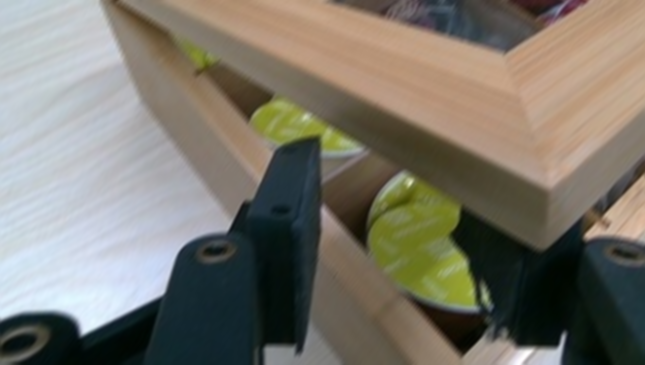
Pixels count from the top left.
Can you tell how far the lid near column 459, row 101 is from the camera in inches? 3.1 inches
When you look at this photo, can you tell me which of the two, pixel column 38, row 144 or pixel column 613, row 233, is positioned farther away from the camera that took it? Pixel column 38, row 144
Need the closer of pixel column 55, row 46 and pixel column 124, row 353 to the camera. Pixel column 124, row 353
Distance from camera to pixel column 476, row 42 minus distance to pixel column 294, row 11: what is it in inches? 3.9 inches
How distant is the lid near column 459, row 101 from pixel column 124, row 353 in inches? 2.5 inches
